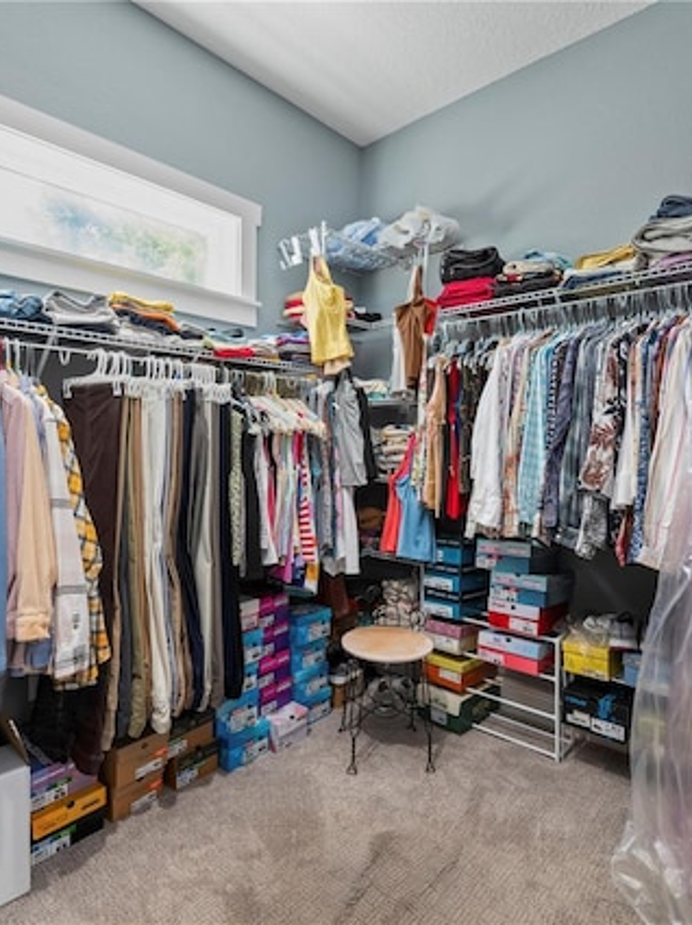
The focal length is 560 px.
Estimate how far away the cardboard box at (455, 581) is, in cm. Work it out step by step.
Opposite edges: (422, 580), (488, 582)
True span ≈ 30.4 cm
Apparent span = √((488 − 422)² + (582 − 580)²) = 66 px
Depth = focal length × true span ÷ apparent span = 560 × 30.4 ÷ 66 = 257.9 cm
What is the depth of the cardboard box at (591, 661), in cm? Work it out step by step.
Opposite edges: (560, 652), (621, 666)
True span ≈ 24.1 cm
Apparent span = √((621 − 560)² + (666 − 652)²) = 63 px
Depth = focal length × true span ÷ apparent span = 560 × 24.1 ÷ 63 = 214.2 cm
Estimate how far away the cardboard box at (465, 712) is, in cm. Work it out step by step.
Opposite edges: (425, 695), (497, 706)
True span ≈ 32.7 cm
Apparent span = √((497 − 425)² + (706 − 695)²) = 73 px
Depth = focal length × true span ÷ apparent span = 560 × 32.7 ÷ 73 = 250.8 cm
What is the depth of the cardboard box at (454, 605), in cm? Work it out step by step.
Opposite edges: (422, 603), (485, 606)
True span ≈ 29.0 cm
Apparent span = √((485 − 422)² + (606 − 603)²) = 63 px
Depth = focal length × true span ÷ apparent span = 560 × 29.0 ÷ 63 = 257.8 cm
